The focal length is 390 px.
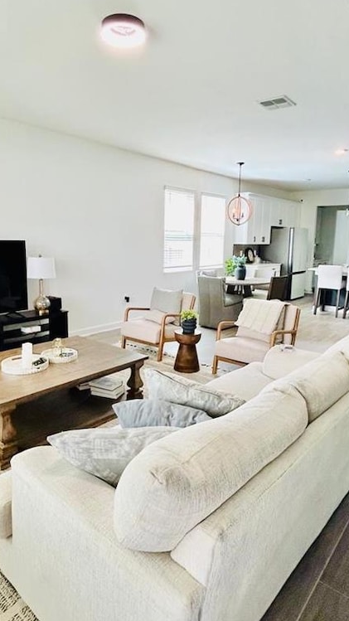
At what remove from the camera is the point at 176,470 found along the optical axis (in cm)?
96

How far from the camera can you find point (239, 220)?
6221 millimetres

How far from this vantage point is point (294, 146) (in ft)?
17.3

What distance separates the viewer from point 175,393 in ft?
5.33

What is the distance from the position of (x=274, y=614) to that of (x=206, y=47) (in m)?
3.17

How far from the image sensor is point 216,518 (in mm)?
976

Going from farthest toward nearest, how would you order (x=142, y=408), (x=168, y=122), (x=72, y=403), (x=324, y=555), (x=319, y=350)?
(x=319, y=350)
(x=168, y=122)
(x=72, y=403)
(x=324, y=555)
(x=142, y=408)

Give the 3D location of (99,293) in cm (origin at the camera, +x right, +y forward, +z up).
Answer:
(-113, 572, 27)

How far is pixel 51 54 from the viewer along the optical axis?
8.87 ft

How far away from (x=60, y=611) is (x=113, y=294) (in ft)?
16.0

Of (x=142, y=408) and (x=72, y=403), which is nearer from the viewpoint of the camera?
(x=142, y=408)

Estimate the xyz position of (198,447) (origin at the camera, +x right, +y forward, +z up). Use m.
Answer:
(0.06, 1.07, -0.37)

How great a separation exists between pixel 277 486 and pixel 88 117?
418cm

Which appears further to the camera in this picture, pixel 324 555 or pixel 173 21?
pixel 173 21

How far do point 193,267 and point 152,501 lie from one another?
688 centimetres

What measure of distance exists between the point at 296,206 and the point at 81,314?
23.5 feet

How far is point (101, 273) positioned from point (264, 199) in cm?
487

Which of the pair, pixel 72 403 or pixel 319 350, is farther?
pixel 319 350

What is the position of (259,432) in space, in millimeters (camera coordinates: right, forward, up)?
(253, 1199, -366)

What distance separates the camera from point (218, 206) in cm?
817

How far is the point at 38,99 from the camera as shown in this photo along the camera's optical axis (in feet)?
12.0

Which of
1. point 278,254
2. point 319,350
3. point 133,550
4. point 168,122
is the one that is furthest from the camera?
point 278,254

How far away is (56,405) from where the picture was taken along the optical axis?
3.00 metres
